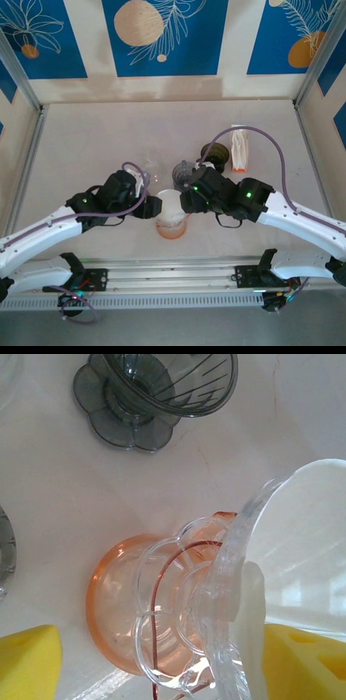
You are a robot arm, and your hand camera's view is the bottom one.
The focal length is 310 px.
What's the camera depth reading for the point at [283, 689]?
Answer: 3.1 inches.
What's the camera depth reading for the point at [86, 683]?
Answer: 8.3 inches.
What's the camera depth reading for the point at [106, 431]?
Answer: 9.5 inches.
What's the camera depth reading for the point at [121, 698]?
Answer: 8.8 inches.
